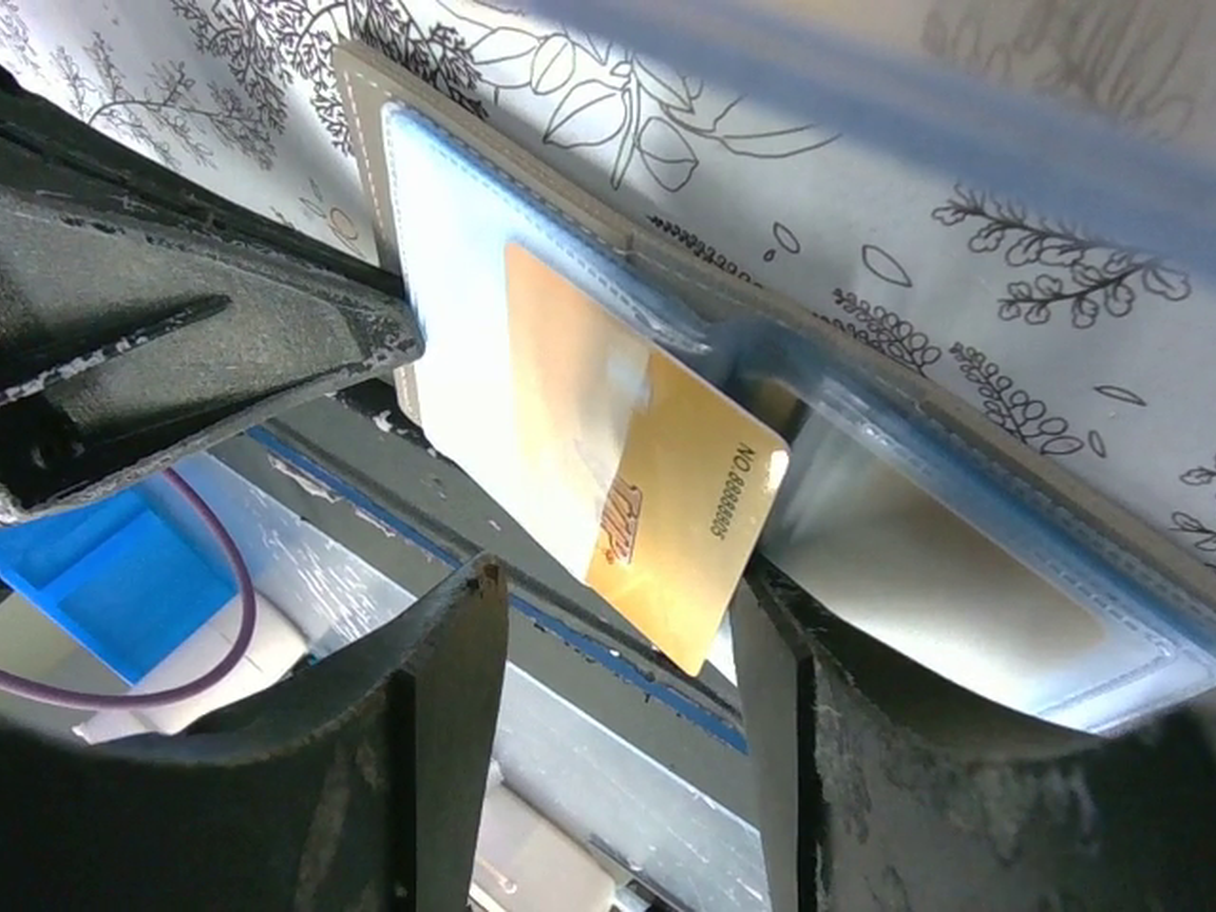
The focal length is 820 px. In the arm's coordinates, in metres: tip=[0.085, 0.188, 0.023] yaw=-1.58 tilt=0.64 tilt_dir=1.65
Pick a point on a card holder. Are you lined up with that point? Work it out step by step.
Card holder: at (1177, 641)
Going straight down, the gripper lands at: (637, 545)
Gap right in the image ~ 0.075 m
Gap up in the image ~ 0.037 m (as if seen from straight overhead; perspective puts the point's pixel below the landing spot)
Image right, in the arm's axes = (cos(yaw), sin(yaw)) = (cos(-1.58), sin(-1.58)) = (-0.009, -1.000)
Image up, in the arm's axes = (-sin(yaw), cos(yaw)) = (1.000, -0.009)
Move = gap right * image right + gap up * image up = 0.075 * (-0.009, -1.000) + 0.037 * (1.000, -0.009) = (0.036, -0.075) m
New position = tip + move = (0.085, 0.188) + (0.036, -0.075) = (0.121, 0.113) m
Length of the move = sqrt(0.036**2 + (-0.075)**2) = 0.083 m
Lined up (within 0.02 m)? 0.083 >= 0.02, so no
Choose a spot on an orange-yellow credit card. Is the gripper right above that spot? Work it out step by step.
Orange-yellow credit card: at (624, 417)
Going straight down, the gripper lands at: (637, 545)
Gap right in the image ~ -0.005 m
Gap up in the image ~ 0.030 m
Image right, in the arm's axes = (cos(yaw), sin(yaw)) = (cos(-1.58), sin(-1.58)) = (-0.009, -1.000)
Image up, in the arm's axes = (-sin(yaw), cos(yaw)) = (1.000, -0.009)
Move = gap right * image right + gap up * image up = -0.005 * (-0.009, -1.000) + 0.030 * (1.000, -0.009) = (0.030, 0.005) m
New position = tip + move = (0.085, 0.188) + (0.030, 0.005) = (0.115, 0.193) m
Length of the move = sqrt(0.030**2 + 0.005**2) = 0.030 m
Lined up (within 0.02 m)? 0.030 >= 0.02, so no
